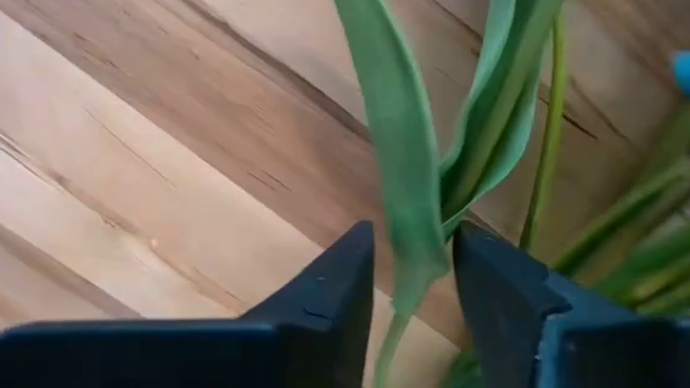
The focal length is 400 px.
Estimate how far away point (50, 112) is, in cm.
13.3
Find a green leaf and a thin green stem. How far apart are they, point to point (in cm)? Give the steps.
Green leaf: pixel (480, 162), depth: about 10.5 cm
Thin green stem: pixel (550, 146), depth: about 11.1 cm
Gap in the image plane: about 2.2 cm
Depth gap = 11.1 - 10.5 = 0.6 cm
Total distance = sqrt(gap in the image plane^2 + depth gap^2) = sqrt(2.2^2 + 0.6^2) = 2.3 cm
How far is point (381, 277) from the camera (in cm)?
13.8
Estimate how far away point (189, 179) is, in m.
0.14
